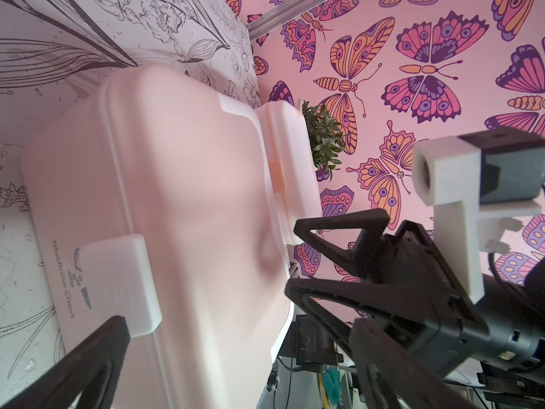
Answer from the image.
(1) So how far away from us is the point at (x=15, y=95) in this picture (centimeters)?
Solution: 15.8 centimetres
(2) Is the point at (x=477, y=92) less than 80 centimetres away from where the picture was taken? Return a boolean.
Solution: true
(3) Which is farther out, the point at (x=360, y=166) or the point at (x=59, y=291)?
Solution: the point at (x=360, y=166)
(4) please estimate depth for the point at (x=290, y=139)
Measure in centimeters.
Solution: 34.3 centimetres
